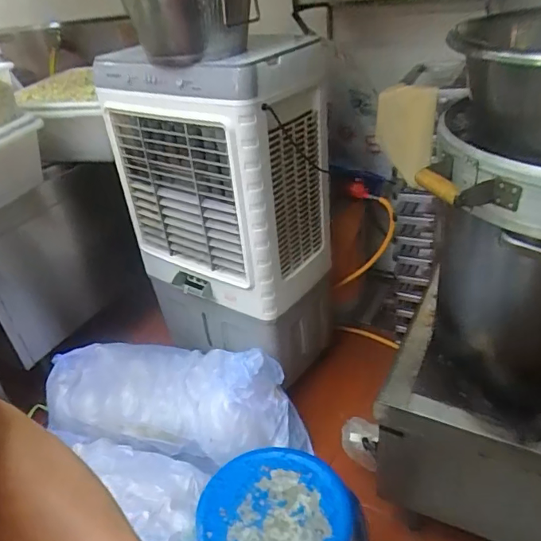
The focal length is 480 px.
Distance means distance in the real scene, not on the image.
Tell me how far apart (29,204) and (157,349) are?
0.637 metres

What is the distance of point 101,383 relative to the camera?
147.6cm

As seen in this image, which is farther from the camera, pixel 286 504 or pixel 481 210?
pixel 286 504

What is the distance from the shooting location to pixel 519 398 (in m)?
1.012

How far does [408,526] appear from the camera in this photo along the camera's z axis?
1.299 metres

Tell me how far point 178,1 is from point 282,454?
0.910 m

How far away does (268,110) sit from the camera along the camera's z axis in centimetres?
109.9

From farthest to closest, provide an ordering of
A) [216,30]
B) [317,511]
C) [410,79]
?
[410,79] → [216,30] → [317,511]

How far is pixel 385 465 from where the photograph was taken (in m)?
1.145

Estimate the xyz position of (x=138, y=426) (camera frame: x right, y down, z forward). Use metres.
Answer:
(-0.395, 0.466, 1.440)

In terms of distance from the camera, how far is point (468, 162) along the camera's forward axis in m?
0.780

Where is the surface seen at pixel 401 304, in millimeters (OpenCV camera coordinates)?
(469, 121, 1732)

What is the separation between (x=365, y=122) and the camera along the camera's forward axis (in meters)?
1.705

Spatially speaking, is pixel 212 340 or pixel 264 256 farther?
pixel 212 340

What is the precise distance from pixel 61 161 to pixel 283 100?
2.698 feet

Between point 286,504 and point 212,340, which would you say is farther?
point 212,340

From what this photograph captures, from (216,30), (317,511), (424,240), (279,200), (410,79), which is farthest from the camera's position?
(424,240)

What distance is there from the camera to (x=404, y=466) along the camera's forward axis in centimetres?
110.5

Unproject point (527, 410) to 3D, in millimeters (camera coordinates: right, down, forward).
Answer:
(532, 290, 999)

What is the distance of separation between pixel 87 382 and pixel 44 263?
45.2cm

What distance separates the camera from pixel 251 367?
1.378 meters

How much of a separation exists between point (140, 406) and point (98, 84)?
0.912 m

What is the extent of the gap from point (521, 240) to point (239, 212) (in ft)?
2.261
